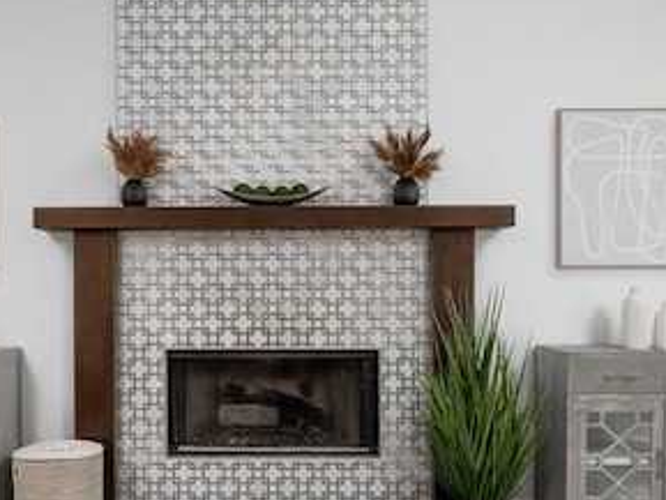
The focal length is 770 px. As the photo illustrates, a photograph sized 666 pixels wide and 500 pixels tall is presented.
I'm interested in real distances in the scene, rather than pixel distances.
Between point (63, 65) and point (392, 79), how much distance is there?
161cm

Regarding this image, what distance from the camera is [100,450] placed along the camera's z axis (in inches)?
129

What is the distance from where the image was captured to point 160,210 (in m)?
3.47

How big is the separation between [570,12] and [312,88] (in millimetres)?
1302

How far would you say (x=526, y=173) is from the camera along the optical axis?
12.7ft

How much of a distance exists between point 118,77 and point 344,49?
3.62 feet

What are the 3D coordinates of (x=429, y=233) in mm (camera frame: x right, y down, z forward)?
(450, -68, 3724)

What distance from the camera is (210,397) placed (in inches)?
146

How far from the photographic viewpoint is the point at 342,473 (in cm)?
362

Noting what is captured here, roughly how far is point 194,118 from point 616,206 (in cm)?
208

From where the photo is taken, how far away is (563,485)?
3.39 m

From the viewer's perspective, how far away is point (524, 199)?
12.7 feet

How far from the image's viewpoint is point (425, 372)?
12.1ft

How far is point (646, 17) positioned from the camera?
397 cm

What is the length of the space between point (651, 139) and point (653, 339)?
98 centimetres

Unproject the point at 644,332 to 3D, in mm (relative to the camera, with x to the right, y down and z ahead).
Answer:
(1413, 390, 3637)

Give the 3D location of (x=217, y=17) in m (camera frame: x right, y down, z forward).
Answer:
(-0.57, -1.12, 3.79)

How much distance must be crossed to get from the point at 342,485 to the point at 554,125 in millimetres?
2019
